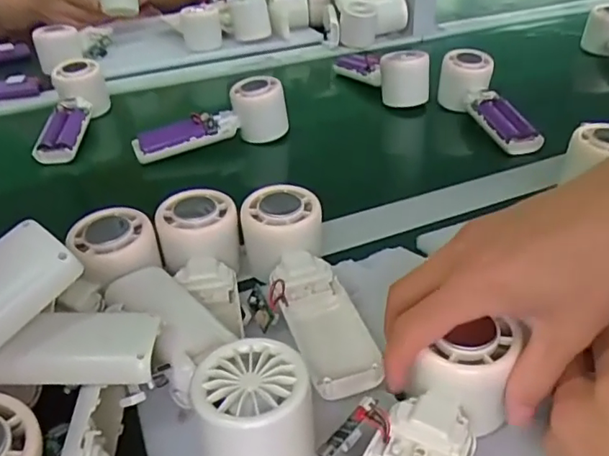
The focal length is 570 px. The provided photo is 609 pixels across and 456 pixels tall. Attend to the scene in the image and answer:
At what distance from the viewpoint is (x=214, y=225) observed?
38.5 cm

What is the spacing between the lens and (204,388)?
0.848 ft

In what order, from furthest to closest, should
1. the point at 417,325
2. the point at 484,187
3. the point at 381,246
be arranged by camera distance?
the point at 484,187 → the point at 381,246 → the point at 417,325

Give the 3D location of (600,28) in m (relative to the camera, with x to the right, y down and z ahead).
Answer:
(0.411, -0.277, 0.786)

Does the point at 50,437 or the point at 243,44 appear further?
the point at 243,44

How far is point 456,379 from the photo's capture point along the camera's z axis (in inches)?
10.58

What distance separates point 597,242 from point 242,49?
0.709 meters

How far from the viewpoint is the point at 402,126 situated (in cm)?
67.2

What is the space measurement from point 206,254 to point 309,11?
2.100 ft

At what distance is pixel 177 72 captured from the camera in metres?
0.807

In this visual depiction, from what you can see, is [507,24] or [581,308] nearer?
[581,308]

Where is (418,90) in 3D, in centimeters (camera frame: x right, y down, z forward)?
(13.4, -16.1, 66.6)

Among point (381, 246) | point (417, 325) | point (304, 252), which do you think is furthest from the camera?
point (381, 246)

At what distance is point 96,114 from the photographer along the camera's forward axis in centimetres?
68.9

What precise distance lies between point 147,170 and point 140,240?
21.4 centimetres

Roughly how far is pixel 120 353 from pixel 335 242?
0.716 ft

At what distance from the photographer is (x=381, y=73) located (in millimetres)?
684

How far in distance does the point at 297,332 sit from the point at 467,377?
4.63 inches

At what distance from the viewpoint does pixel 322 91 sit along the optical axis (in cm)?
88.4

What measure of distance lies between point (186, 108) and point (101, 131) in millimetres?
218

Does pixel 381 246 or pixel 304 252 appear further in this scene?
pixel 381 246

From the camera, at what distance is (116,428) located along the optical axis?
0.304 metres

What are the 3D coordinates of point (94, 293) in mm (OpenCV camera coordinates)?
(-134, 42, 362)
